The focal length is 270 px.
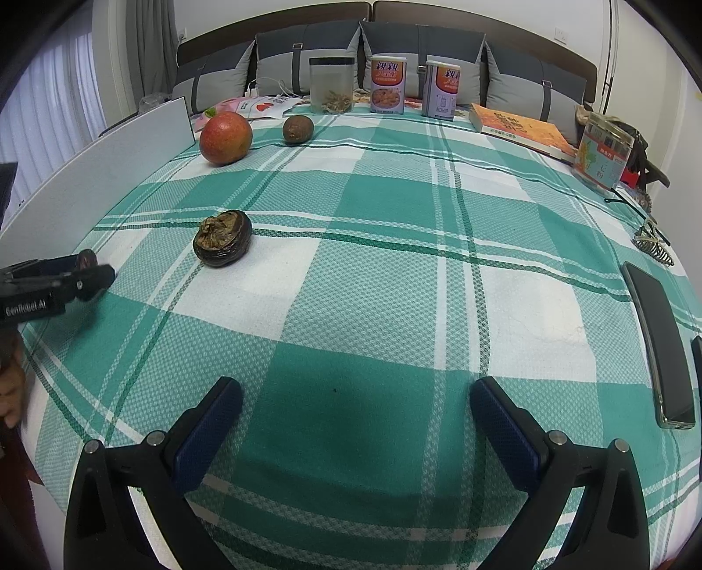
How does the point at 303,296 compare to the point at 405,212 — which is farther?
the point at 405,212

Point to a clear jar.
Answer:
(331,83)

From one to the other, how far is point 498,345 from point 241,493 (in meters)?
0.134

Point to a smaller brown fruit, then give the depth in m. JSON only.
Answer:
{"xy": [298, 129], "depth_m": 0.271}

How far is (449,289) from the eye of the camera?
144mm

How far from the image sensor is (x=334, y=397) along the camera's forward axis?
0.107 metres

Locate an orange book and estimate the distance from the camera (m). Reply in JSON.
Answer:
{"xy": [522, 129], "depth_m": 0.351}

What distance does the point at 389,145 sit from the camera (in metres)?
0.284

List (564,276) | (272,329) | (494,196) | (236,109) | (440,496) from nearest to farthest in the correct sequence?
(440,496) → (272,329) → (564,276) → (494,196) → (236,109)

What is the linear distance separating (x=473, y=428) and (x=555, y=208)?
244 mm

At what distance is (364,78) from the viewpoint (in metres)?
0.940

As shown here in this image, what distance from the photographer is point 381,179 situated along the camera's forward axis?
223mm

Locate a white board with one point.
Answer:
(87,175)

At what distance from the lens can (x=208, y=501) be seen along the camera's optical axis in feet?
0.246

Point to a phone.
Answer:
(660, 342)

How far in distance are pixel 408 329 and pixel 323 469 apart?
0.075m

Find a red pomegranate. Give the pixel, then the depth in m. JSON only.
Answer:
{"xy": [226, 137], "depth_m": 0.232}

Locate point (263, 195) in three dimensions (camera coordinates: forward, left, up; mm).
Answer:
(211, 78, 91)

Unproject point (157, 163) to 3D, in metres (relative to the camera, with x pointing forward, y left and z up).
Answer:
(0.293, 0.305, 0.213)

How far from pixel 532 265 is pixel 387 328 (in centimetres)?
11.8

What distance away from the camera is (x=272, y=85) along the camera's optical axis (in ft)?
3.120

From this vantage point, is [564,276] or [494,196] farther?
[494,196]

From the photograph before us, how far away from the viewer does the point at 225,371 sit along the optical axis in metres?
0.114
